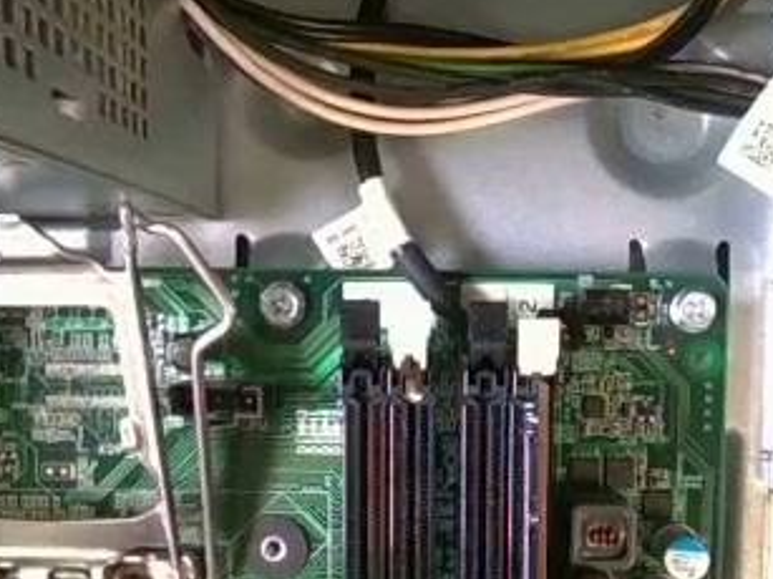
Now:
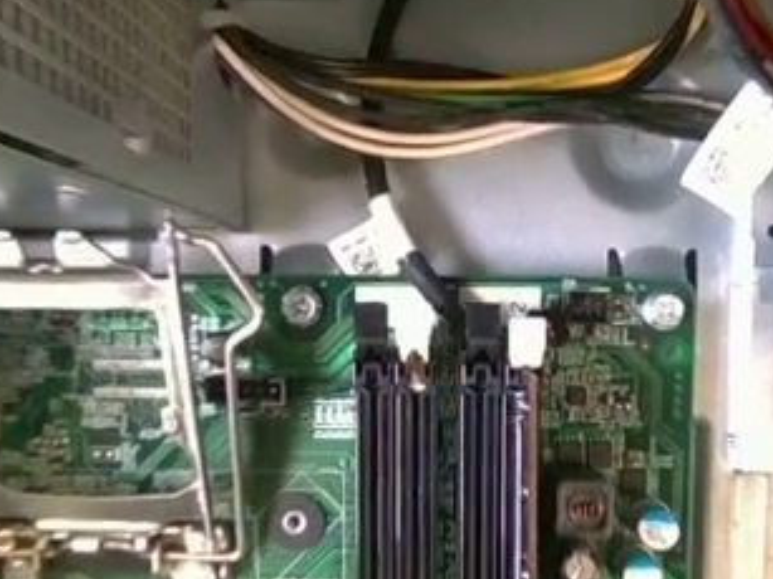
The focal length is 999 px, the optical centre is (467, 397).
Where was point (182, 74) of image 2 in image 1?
[136, 31]
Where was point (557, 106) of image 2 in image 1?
[574, 77]
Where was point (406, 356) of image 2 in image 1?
[400, 361]
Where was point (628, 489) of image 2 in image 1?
[651, 513]
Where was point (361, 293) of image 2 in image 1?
[349, 289]
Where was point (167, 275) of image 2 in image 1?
[124, 267]
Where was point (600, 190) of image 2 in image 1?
[620, 174]
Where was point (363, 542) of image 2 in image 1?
[352, 572]
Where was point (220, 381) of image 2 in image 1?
[187, 389]
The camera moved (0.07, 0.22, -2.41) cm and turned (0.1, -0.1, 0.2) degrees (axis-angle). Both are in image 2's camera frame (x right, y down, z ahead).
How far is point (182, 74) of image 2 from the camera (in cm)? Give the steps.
Same point in image 1: (136, 31)
Lens distortion: small
Corrected for the turn = (136, 31) rotated by (-0.1, 0.1, -0.2) degrees = (137, 34)
Shift in x = 137 - 182 = -45 px
Pixels from centre = 137 - 467 = -330 px
Depth = (focal length · move right - pixels from centre · move ahead) / shift = (999 · 0.07 - (-330) · (-2.41)) / (-45) = (69.93 - 795.3) / (-45) = -725.37 / (-45) = 16.1 cm
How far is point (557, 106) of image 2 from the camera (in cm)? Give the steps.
Same point in image 1: (574, 77)
Lens distortion: small
Corrected for the turn = (574, 77) rotated by (-0.1, 0.1, -0.2) degrees = (575, 78)
Shift in y = 78 - 106 = -28 px
Pixels from centre = 78 - 397 = -319 px
Depth = (focal length · move down - pixels from centre · move ahead) / shift = (999 · 0.22 - (-319) · (-2.41)) / (-28) = (219.78 - 768.79) / (-28) = -549.01 / (-28) = 19.6 cm
